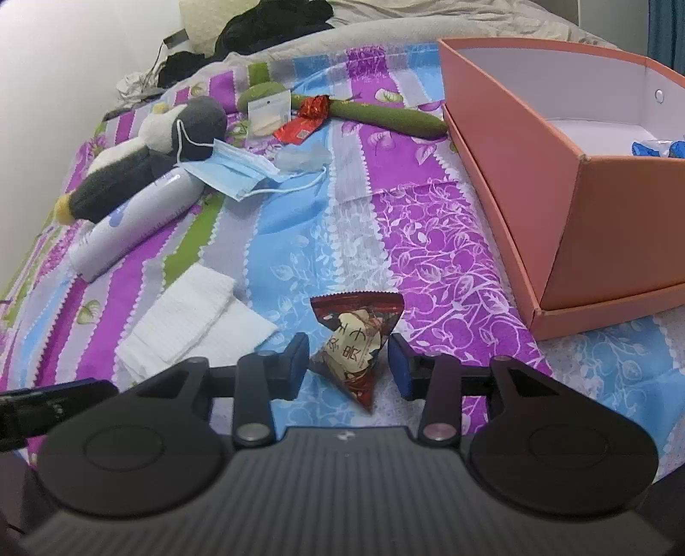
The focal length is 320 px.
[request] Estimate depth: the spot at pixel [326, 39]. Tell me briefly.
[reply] The z-distance from the camera to the spot at pixel [326, 39] is 0.576 metres.
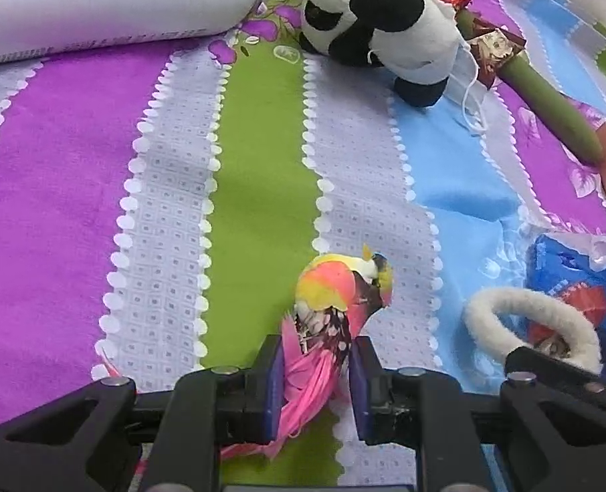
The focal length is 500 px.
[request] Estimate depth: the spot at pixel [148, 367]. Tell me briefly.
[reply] The z-distance from the camera to the spot at pixel [148, 367] is 0.153 metres.
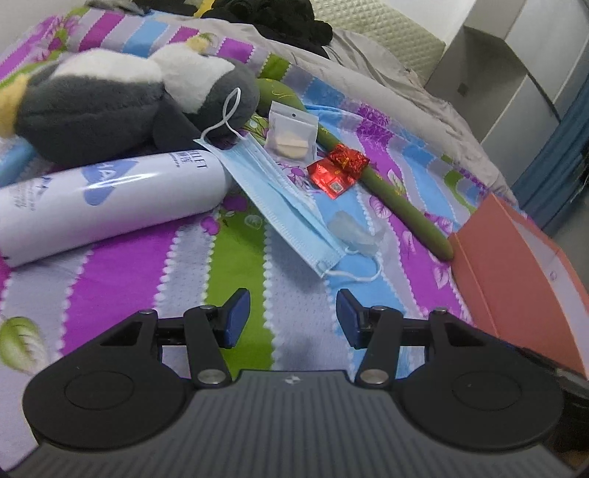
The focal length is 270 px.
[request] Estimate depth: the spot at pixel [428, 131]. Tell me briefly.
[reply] The z-distance from the camera to the spot at pixel [428, 131] is 0.603 metres.
